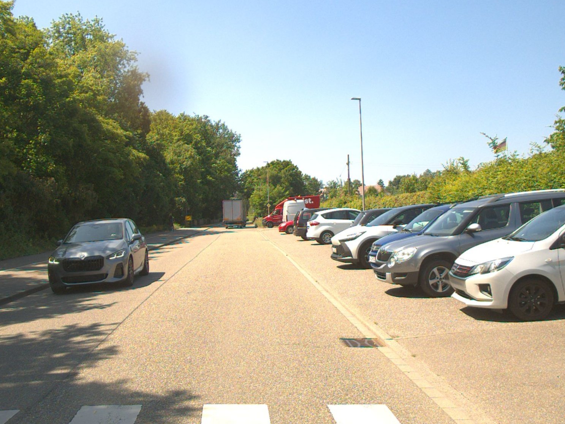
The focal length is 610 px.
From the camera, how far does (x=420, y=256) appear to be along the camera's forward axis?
36.1 feet

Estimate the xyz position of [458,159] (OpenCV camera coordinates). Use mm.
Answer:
(7791, -2187, 27410)

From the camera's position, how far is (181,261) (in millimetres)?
21309

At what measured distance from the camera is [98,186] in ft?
143

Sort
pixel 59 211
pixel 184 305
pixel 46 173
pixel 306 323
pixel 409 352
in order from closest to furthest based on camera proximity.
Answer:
pixel 409 352, pixel 306 323, pixel 184 305, pixel 46 173, pixel 59 211

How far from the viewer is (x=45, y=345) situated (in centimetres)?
753

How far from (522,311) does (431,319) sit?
120cm

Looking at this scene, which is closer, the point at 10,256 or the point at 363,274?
the point at 363,274

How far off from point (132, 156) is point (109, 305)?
39.2m

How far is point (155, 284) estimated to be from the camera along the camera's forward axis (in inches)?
547

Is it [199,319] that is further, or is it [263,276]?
[263,276]

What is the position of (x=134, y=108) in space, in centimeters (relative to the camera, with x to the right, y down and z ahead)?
(-1418, -939, 5820)

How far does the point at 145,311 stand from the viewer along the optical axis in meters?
9.86

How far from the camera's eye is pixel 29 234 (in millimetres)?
29821

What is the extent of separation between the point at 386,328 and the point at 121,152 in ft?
134

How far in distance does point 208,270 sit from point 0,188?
1667 cm

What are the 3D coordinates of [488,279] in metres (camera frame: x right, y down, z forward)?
(2.82, 0.88, 8.51)

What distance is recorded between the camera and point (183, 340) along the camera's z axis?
25.1 ft

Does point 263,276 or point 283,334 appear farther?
point 263,276

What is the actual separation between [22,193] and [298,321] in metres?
24.5

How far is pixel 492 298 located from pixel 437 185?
19.5 m

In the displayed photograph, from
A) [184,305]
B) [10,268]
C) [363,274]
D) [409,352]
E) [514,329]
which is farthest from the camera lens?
[10,268]

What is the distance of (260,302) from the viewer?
11.0 m
